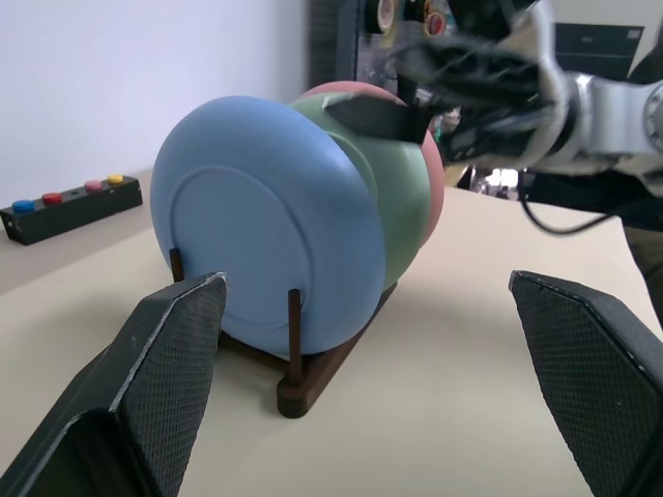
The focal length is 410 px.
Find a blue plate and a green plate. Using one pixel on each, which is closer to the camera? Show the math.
Blue plate: at (261, 201), depth ≈ 23.6 cm
Green plate: at (392, 170), depth ≈ 30.5 cm
Comparison: 23.6 < 30.5
Closer: blue plate
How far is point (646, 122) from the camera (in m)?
0.259
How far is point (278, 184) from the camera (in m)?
0.227
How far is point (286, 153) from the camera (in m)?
0.221
